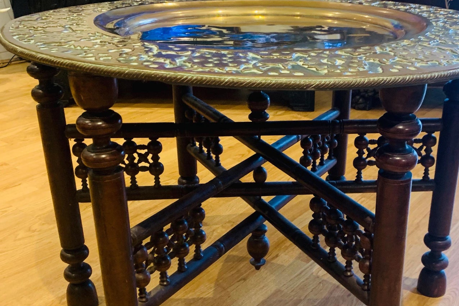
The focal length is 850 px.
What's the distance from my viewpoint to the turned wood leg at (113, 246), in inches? 44.6
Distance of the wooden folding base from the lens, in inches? 49.9
